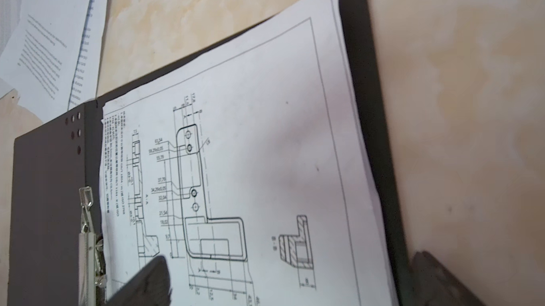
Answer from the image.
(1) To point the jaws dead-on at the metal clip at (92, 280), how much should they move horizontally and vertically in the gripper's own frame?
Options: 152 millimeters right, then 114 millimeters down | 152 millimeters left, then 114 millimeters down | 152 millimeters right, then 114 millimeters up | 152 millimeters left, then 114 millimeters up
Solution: 152 millimeters left, then 114 millimeters down
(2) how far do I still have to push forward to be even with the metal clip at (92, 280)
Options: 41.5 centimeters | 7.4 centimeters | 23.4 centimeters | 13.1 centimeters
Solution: 7.4 centimeters
